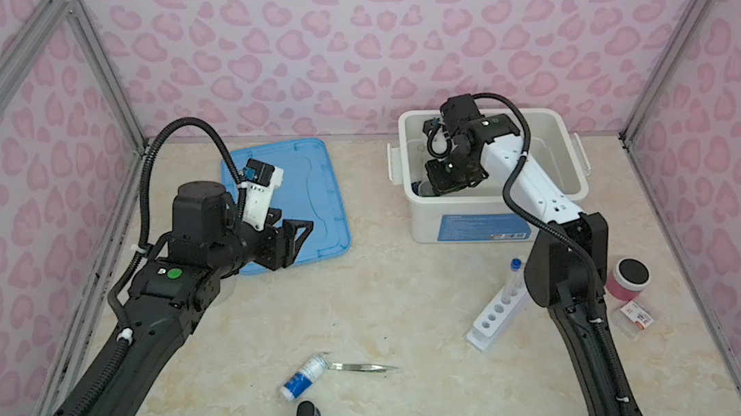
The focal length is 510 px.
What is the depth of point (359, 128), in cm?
124.7
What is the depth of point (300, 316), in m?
0.940
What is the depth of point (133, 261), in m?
0.622
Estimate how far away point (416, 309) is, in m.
0.947
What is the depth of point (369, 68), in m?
1.118
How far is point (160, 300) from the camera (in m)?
0.543
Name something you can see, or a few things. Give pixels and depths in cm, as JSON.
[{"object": "white test tube rack", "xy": [485, 328], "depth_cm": 87.7}, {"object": "aluminium diagonal frame bar", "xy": [53, 6], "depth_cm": 89.5}, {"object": "blue black stapler", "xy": [307, 414], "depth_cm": 78.5}]
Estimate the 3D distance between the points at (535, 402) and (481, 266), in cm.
26.1
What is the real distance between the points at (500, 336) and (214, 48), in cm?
79.8
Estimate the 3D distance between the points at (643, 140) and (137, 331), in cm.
117.6
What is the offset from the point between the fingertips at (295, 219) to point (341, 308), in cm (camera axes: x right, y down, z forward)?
6.6, 17.7, 15.5
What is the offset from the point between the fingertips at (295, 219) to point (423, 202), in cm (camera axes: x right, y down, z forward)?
21.3, -2.1, 12.0
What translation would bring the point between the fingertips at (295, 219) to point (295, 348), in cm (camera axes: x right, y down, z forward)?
-1.4, 23.5, 10.4
